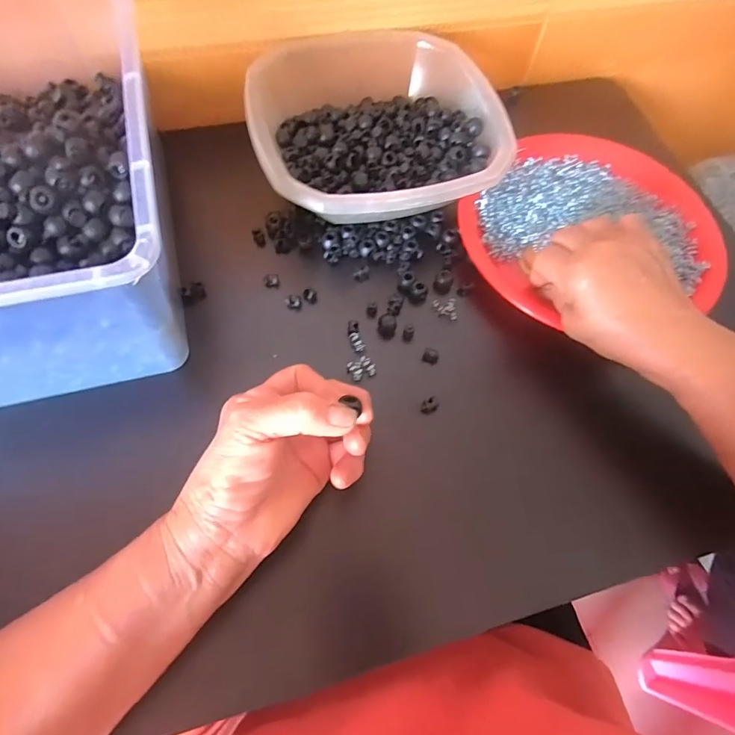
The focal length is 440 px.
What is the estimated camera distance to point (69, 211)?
0.905 ft

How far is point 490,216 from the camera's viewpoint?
40.5cm

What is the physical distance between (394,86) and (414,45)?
38 mm

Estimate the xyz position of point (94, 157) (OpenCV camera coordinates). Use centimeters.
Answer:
(-17.6, -13.5, 28.6)

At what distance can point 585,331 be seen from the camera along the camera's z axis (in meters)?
0.313

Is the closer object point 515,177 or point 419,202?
point 419,202

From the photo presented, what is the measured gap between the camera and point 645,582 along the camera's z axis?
38.07 inches

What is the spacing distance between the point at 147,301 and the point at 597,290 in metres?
0.285

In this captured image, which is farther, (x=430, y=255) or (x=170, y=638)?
(x=430, y=255)

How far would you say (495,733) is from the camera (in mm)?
228

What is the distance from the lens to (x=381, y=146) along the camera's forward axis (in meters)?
0.382

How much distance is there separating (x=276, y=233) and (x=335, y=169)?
7.7cm

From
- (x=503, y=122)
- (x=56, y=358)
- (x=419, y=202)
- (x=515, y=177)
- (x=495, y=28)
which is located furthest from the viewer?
(x=495, y=28)

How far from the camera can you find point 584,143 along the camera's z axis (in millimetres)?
452

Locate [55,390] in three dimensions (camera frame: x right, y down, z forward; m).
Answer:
(-0.223, 0.016, 0.316)

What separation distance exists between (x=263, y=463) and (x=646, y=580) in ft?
3.531

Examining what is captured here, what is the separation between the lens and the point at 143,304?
0.252 m

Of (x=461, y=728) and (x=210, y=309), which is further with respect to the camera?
(x=210, y=309)

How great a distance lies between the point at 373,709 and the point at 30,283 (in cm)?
28.0

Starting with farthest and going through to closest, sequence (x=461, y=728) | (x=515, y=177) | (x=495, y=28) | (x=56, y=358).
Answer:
(x=495, y=28) > (x=515, y=177) > (x=56, y=358) > (x=461, y=728)

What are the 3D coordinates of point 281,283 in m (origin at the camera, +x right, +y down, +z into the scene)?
(-0.075, -0.074, 0.388)

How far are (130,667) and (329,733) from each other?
0.108 metres

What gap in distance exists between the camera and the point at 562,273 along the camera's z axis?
31.2cm
